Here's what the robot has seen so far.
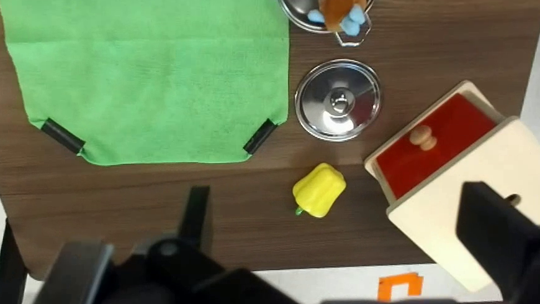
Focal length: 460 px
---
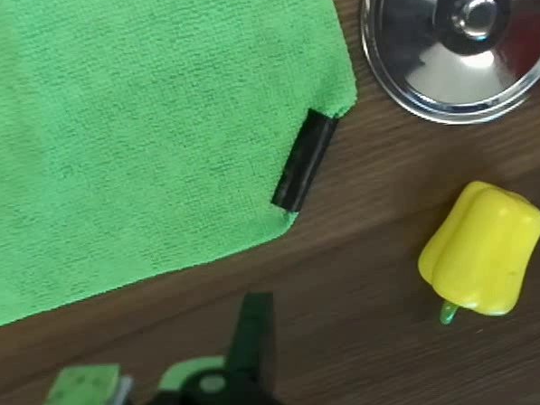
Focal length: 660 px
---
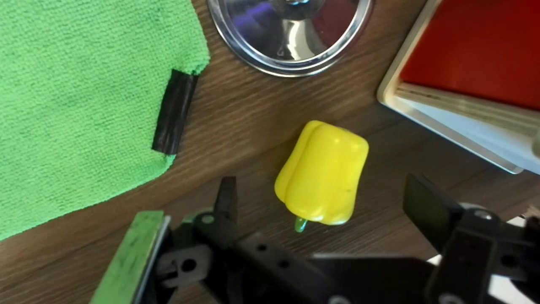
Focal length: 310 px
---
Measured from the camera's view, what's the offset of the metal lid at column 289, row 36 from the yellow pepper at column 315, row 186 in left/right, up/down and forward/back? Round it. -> 1cm to the left, 9cm up, 0cm forward
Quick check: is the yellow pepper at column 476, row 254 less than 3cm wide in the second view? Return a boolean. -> false
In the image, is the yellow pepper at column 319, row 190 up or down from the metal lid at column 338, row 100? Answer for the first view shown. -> down
